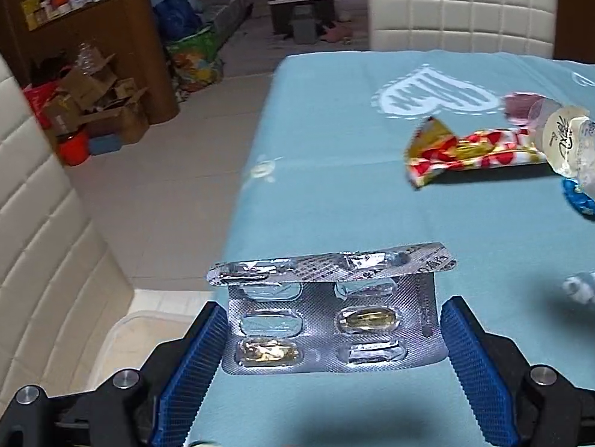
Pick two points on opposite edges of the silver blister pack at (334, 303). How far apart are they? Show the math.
True size ≈ 3.9 cm
Endpoints: (329, 253), (341, 372)
Apparent size = √((341 − 329)² + (372 − 253)²) = 120 px
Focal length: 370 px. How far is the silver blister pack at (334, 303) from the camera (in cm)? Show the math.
Distance from the camera = focal length × true size / apparent size = 370 × 3.9 / 120 = 12.0 cm
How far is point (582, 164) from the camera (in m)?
0.14
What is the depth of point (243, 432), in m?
0.17
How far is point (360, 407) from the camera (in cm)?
17.5
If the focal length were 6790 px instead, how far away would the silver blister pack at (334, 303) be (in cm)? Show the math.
Distance from the camera = focal length × true size / apparent size = 6790 × 3.9 / 120 = 220.7 cm
